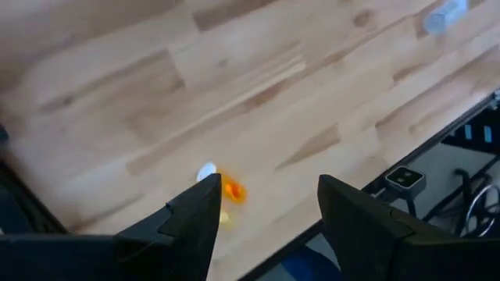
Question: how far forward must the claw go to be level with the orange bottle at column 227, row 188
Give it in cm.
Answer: 19.6 cm

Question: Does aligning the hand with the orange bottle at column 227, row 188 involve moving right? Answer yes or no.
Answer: no

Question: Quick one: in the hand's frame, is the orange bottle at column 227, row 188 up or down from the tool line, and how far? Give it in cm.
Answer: 11.5 cm down

